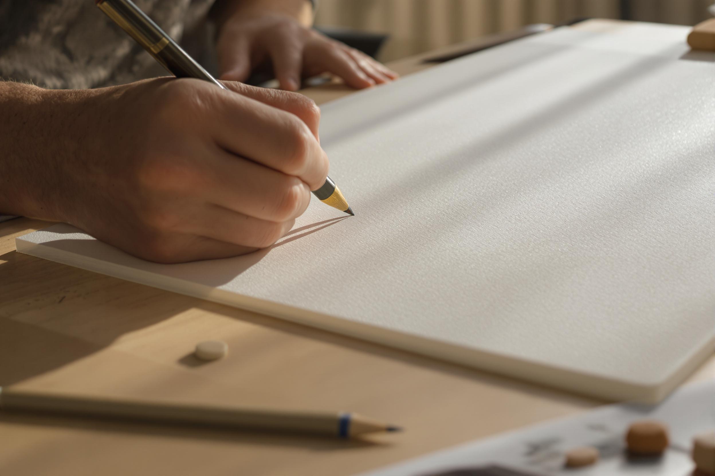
Query: What's the actual width across the brown round eraser seen at x=647, y=437?
Result: 1.9 centimeters
